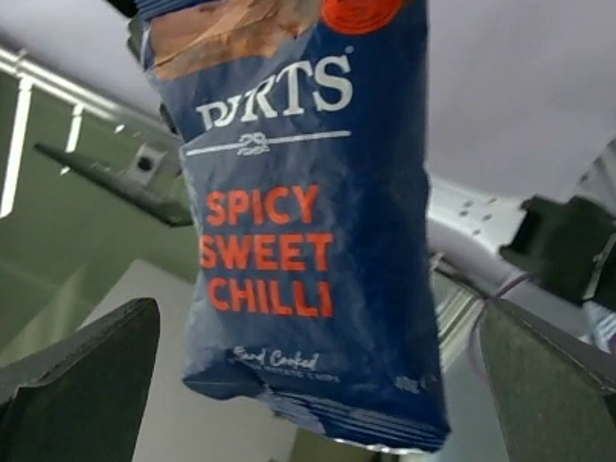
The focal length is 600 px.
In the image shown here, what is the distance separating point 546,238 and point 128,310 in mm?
434

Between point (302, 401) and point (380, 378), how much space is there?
3.5 centimetres

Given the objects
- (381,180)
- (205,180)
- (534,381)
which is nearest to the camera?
(534,381)

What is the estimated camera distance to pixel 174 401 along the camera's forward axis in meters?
2.631

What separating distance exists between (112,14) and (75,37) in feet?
0.239

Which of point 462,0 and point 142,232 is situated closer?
point 462,0

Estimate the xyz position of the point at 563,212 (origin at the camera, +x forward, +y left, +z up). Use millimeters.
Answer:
(498, -216, 15)

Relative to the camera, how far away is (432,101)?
0.803 metres

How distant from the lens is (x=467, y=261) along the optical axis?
36.53 inches

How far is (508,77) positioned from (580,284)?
0.366 metres

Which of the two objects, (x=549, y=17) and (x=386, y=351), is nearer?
(x=386, y=351)

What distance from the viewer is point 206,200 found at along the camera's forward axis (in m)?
0.235

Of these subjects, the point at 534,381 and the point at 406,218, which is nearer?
the point at 534,381

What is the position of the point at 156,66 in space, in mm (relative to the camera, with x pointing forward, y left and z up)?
(250, 63, 69)

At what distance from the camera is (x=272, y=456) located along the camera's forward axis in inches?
103.77

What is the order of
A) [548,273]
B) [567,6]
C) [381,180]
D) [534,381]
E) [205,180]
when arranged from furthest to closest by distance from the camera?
1. [567,6]
2. [548,273]
3. [205,180]
4. [381,180]
5. [534,381]

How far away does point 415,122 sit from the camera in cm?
20.4

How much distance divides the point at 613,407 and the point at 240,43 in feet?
0.620

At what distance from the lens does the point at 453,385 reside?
0.919m

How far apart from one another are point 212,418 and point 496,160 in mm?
2149

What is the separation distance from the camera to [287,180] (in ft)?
0.706

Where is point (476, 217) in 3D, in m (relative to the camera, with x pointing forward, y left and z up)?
(0.569, -0.162, 0.013)

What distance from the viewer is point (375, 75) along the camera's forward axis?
19.9 cm
